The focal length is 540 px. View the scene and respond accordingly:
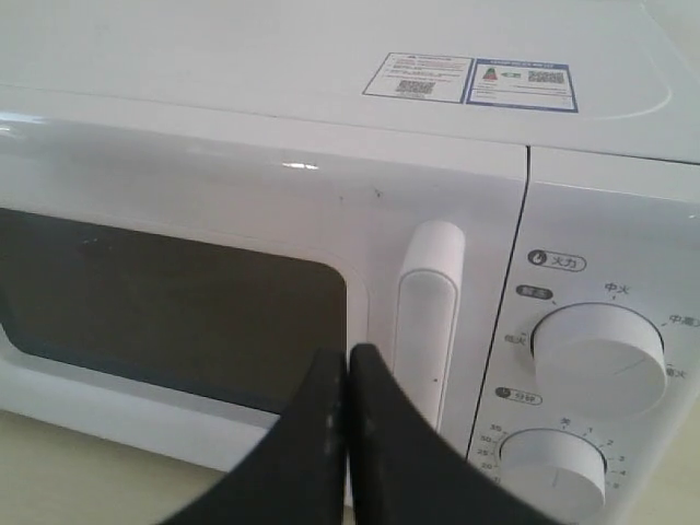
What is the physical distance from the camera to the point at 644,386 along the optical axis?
19.5 cm

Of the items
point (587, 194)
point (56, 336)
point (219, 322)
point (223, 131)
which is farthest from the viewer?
point (56, 336)

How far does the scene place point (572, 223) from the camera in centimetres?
18.1

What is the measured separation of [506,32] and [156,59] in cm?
20.1

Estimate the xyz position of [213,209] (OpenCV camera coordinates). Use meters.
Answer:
(-0.055, -0.012, 0.223)

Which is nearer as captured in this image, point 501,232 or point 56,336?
point 501,232

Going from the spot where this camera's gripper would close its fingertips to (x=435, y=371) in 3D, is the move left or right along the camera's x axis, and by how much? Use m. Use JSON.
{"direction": "right", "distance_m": 0.032}

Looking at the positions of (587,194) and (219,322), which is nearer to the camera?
(587,194)

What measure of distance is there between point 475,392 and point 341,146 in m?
0.12

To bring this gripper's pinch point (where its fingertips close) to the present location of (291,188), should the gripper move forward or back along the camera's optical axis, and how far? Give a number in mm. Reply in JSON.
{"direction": "forward", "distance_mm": 86}

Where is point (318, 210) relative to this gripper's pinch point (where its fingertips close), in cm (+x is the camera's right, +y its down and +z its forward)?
(-1.1, -4.3, 8.8)

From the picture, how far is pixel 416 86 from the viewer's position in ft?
0.81

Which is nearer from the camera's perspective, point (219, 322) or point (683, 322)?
point (683, 322)

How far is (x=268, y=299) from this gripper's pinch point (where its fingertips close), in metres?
0.13

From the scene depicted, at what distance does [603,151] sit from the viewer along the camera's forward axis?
0.637 ft

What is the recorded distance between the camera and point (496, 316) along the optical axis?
0.21m

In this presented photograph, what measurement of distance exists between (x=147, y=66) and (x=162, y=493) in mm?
265

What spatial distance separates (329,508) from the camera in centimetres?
6.3

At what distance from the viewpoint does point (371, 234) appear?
20.7 cm

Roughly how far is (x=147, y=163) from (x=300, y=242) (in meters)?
0.07

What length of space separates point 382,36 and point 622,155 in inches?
6.81

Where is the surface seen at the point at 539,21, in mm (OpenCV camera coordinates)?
(122, -139, 346)

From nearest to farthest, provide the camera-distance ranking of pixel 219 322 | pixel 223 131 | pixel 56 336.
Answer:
pixel 223 131, pixel 219 322, pixel 56 336

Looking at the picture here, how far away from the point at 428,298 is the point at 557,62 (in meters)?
0.17

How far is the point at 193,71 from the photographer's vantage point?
267 mm

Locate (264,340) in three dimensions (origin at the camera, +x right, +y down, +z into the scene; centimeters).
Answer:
(-4.1, 5.0, 26.6)

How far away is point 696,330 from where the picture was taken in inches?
7.56
